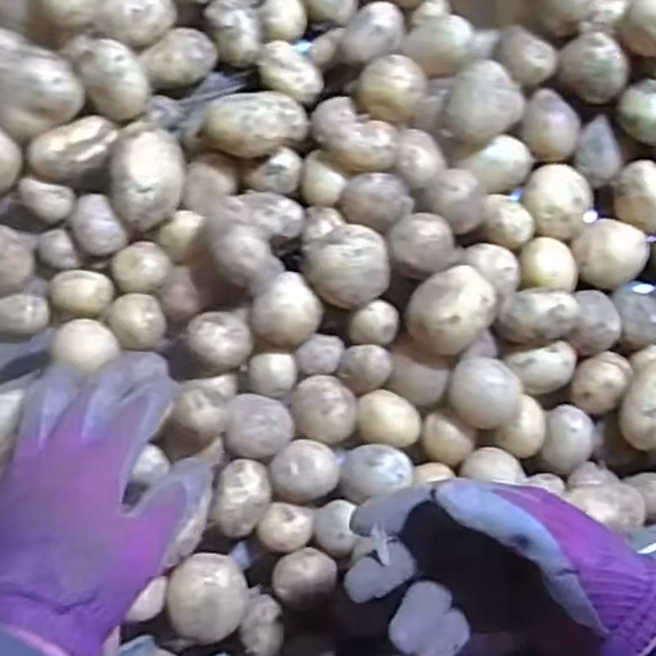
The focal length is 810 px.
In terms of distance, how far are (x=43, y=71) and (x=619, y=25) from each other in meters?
0.350

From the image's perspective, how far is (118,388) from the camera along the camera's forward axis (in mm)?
467

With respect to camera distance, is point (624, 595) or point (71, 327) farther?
point (71, 327)

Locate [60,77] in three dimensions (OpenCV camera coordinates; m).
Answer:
(-0.159, -0.150, 0.499)

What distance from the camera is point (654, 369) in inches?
19.58

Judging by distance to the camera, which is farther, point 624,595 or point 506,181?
point 506,181

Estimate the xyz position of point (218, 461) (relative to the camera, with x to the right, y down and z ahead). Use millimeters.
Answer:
(-68, 84, 513)

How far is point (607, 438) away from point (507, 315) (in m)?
0.114

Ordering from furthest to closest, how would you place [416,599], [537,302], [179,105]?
1. [179,105]
2. [537,302]
3. [416,599]

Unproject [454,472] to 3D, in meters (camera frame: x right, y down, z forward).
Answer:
(0.083, 0.094, 0.520)

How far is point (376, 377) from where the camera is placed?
0.506 metres

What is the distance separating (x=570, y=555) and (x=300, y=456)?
187mm

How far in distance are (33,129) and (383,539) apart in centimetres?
32.8

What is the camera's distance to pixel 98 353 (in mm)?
493

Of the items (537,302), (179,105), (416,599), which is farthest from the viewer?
(179,105)

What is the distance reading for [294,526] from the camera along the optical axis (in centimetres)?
50.8

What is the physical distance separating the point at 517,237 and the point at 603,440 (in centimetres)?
14.7

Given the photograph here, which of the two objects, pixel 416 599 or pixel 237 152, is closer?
pixel 416 599

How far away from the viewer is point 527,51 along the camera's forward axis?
1.691 feet

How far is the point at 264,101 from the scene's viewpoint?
0.495 metres

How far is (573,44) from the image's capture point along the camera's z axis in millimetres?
514

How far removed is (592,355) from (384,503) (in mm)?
204

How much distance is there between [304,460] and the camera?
19.72 inches
